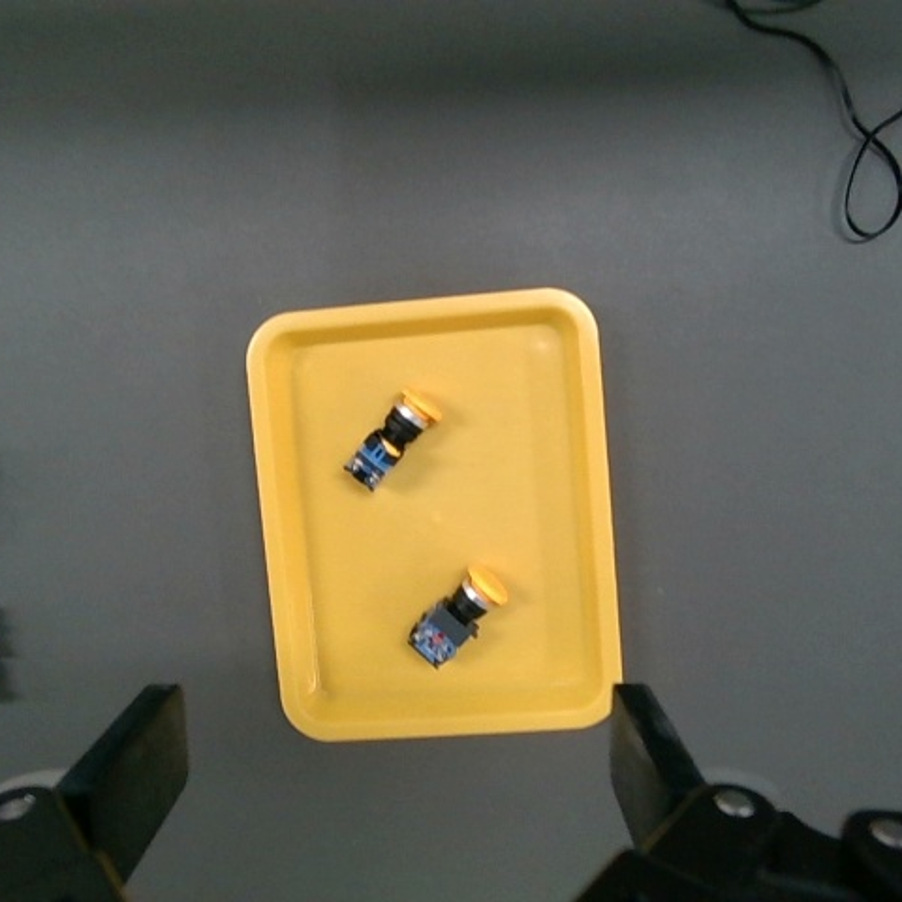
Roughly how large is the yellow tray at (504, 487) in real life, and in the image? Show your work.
True span ≈ 33.1 cm
Opposite edges: (417, 302), (457, 734)
Apparent span = √((457 − 417)² + (734 − 302)²) = 434 px
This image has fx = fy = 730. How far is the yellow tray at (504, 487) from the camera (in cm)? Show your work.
Depth = focal length × true span ÷ apparent span = 730 × 33.1 ÷ 434 = 55.7 cm
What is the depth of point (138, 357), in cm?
58.9
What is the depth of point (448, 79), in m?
0.56
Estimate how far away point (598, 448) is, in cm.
55.0
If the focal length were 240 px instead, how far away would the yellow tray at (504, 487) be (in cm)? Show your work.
Depth = focal length × true span ÷ apparent span = 240 × 33.1 ÷ 434 = 18.3 cm
